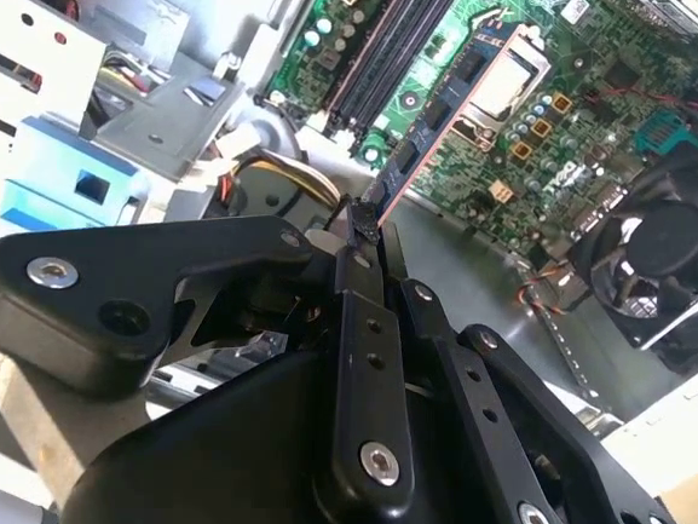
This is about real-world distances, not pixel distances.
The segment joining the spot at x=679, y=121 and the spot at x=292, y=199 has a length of 10.2 in.
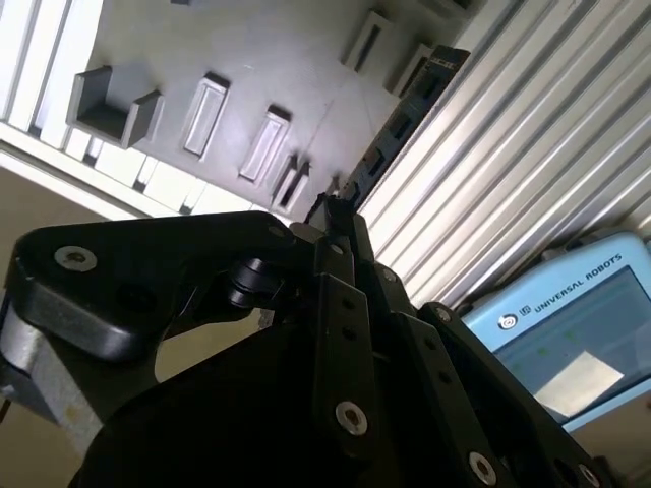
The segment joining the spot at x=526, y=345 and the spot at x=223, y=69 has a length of 13.7 in.
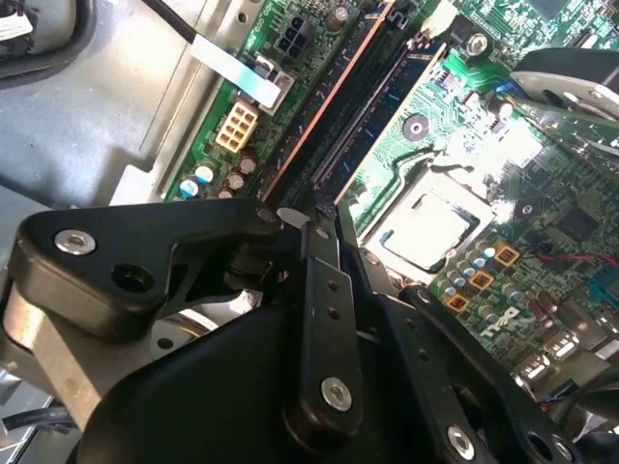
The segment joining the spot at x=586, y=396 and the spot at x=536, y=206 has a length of 3.7 in.
